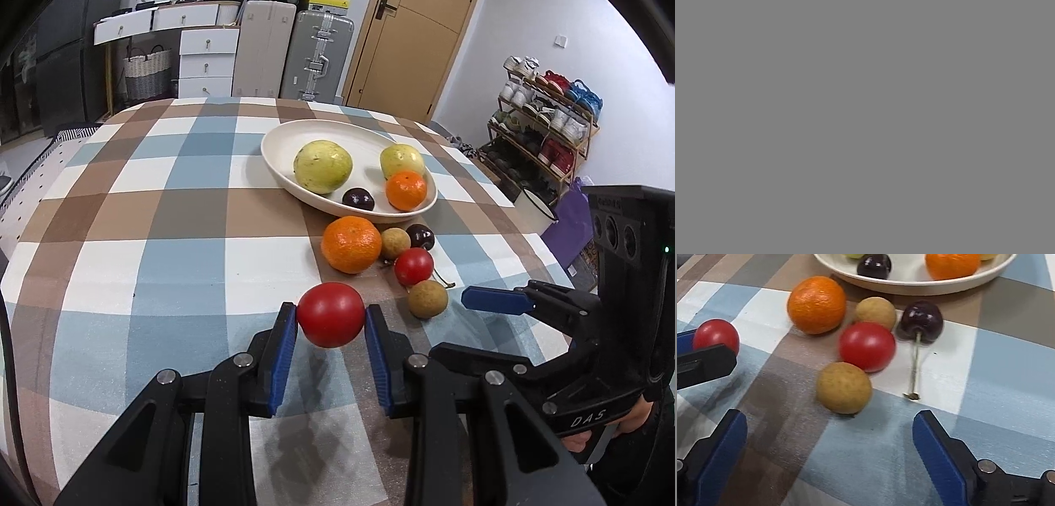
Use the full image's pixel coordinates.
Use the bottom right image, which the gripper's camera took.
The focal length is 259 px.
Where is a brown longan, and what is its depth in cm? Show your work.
Pixel: (844, 387)
Opposite edges: (818, 375), (868, 402)
Apparent size = √((868 − 818)² + (402 − 375)²) = 57 px
Physical size ≈ 2.6 cm
Distance from the camera = focal length × physical size ÷ apparent size = 259 × 2.6 ÷ 57 = 11.8 cm
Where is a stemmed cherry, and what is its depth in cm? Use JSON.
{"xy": [920, 319], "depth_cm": 12.8}
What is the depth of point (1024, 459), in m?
0.083
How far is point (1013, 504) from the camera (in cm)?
5.3
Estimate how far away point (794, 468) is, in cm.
11.4
